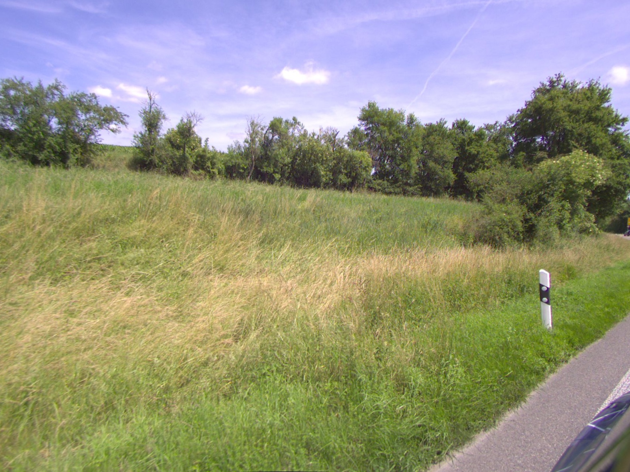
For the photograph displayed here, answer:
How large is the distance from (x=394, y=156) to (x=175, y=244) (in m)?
37.9

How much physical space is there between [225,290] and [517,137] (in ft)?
122

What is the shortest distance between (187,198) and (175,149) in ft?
66.2

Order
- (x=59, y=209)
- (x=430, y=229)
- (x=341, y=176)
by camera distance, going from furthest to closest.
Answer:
(x=341, y=176), (x=430, y=229), (x=59, y=209)

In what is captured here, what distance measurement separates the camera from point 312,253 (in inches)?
394

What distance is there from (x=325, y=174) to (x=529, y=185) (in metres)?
18.9

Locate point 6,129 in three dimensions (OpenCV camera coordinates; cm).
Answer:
(-1819, -604, 2167)

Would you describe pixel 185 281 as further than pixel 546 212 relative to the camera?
No

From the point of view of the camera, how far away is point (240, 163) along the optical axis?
30581 millimetres

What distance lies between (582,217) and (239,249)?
96.2ft

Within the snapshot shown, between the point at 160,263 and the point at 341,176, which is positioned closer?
the point at 160,263

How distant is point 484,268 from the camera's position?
995cm

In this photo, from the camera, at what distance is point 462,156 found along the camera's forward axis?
52399 millimetres

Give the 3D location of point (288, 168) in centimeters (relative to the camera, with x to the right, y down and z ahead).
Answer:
(-240, -578, 3455)

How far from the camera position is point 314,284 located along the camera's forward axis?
22.6 feet

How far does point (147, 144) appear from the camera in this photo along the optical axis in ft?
85.6

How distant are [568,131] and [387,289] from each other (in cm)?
3413

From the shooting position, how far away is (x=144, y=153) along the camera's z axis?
25.8 m

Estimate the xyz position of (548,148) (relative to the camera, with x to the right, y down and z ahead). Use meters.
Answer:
(20.47, -7.42, 36.07)

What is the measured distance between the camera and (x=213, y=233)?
28.9ft

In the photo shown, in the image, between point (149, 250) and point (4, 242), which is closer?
point (4, 242)

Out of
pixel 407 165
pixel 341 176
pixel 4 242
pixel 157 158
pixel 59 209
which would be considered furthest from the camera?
pixel 407 165

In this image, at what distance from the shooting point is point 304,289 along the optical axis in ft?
23.4
